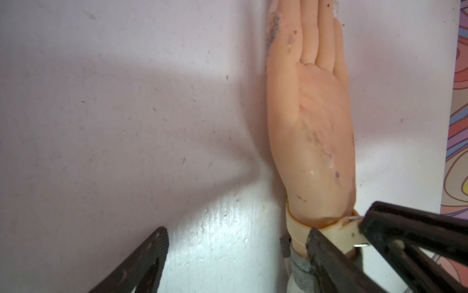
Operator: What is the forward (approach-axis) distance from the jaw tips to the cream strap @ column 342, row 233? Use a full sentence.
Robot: The axial distance from the jaws to the cream strap @ column 342, row 233 is 13 millimeters.
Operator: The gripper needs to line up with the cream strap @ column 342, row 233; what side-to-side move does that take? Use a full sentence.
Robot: The TCP must translate sideways to align with the cream strap @ column 342, row 233, by 75 millimeters right.
